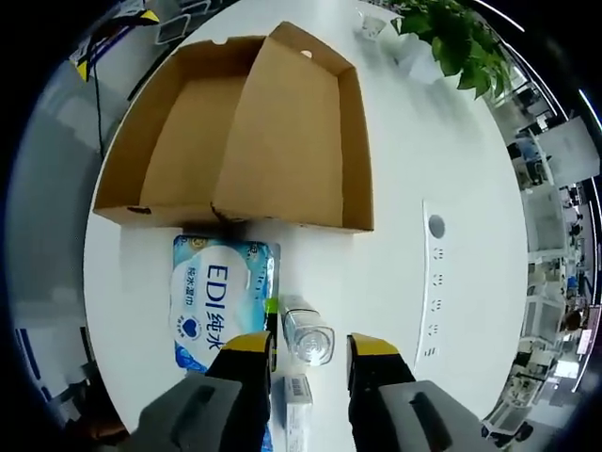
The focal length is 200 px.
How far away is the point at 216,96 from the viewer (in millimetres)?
232

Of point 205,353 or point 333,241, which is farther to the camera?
point 333,241

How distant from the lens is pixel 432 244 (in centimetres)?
27.7

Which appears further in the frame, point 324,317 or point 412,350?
point 412,350

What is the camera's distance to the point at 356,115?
0.235m

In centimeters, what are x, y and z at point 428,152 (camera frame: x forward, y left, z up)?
(30.2, -22.4, 17.1)

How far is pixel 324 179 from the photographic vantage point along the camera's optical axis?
23.0cm

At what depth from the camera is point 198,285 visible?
0.481ft

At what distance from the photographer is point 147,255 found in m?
0.194

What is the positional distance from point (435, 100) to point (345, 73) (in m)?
0.299

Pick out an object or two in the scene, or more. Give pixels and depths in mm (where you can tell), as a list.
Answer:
- round white table [451, 140]: 330 mm
- small clear bottle [307, 336]

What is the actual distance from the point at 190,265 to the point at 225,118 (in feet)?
0.717

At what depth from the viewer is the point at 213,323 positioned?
0.142m

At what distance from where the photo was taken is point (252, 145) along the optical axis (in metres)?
0.156

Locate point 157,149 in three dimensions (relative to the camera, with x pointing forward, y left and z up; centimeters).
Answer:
(20.4, 22.5, 13.6)

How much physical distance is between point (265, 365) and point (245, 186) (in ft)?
0.429

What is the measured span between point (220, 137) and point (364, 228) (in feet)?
0.741

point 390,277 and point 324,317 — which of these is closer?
point 324,317
